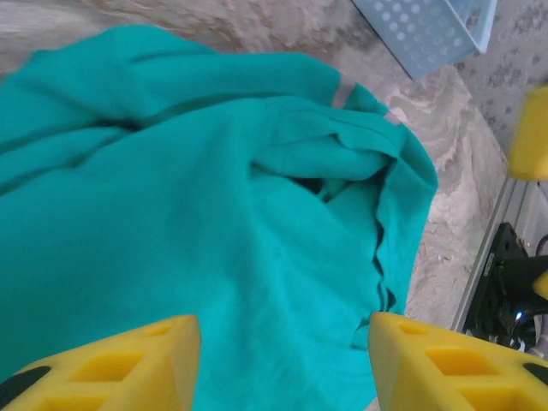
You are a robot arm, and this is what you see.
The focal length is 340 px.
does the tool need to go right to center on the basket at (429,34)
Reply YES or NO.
YES
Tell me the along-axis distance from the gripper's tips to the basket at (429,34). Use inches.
14 in in the pointing direction.
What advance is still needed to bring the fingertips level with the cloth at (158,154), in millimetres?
About 65 mm.
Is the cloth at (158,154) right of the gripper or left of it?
It's left for the cloth at (158,154).
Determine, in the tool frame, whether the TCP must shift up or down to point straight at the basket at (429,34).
It's up.
